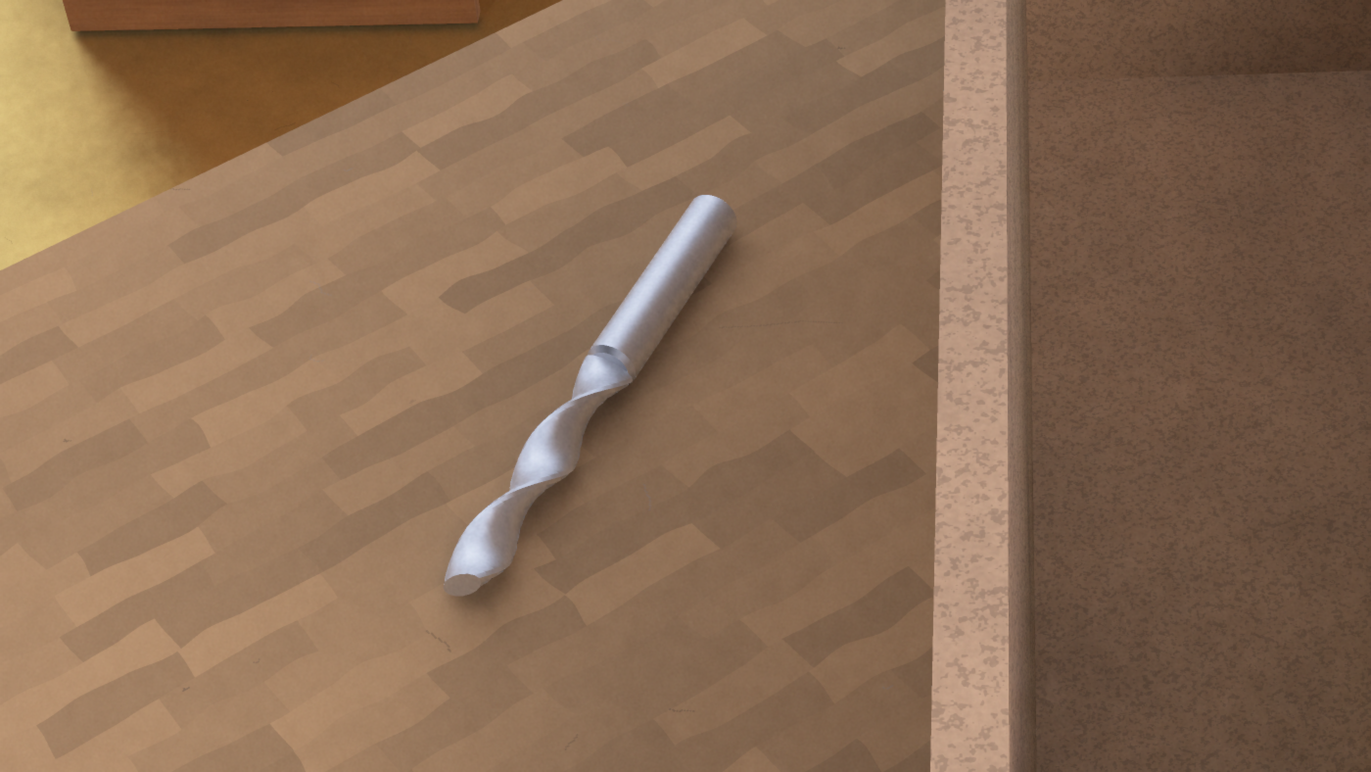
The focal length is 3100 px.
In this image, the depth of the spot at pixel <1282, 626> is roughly 22 inches.
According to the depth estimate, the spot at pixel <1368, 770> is 21 inches from the camera.
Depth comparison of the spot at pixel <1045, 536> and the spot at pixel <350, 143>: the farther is the spot at pixel <350, 143>.
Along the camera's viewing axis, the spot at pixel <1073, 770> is 21 inches out.
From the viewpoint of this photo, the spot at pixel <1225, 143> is 26 inches away.
